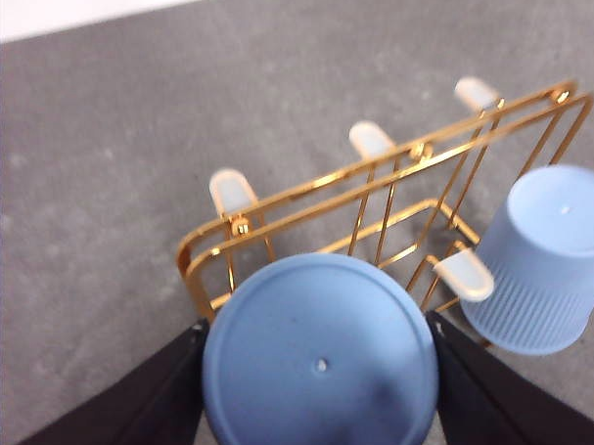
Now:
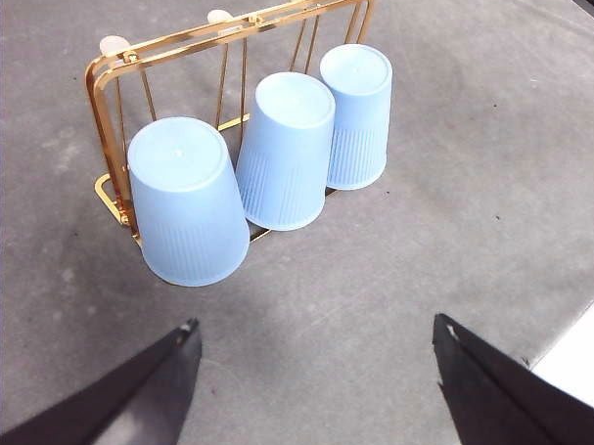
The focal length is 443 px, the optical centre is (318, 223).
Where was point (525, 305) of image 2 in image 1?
out of view
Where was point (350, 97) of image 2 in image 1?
[557, 254]
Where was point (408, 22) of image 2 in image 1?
out of view
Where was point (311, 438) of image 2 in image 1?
out of view
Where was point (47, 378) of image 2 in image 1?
out of view
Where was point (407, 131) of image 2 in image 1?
out of view
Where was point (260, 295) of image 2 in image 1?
out of view
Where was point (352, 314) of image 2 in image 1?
out of view
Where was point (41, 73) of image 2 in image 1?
[163, 173]
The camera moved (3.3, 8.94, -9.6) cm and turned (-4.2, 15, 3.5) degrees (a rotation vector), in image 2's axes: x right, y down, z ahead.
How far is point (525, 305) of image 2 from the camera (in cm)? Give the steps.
Same point in image 1: out of view, so can't triangulate
Estimated depth ≈ 45.0 cm
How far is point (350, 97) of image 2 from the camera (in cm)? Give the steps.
Same point in image 1: (557, 254)
Lens distortion: small
With the camera's turn undone = (557, 254) rotated by (4.2, -15, -3.5) degrees = (423, 210)
Parallax in y = 210 − 97 = 113 px
Pixels from centre = 210 − 223 = -13 px
Depth = (focal length × move down − pixels from centre × move ahead) ÷ parallax = (443 × 8.94 − (-13) × (-9.6)) ÷ 113 = (3960.42 − 124.8) ÷ 113 = 3835.62 ÷ 113 = 33.9 cm
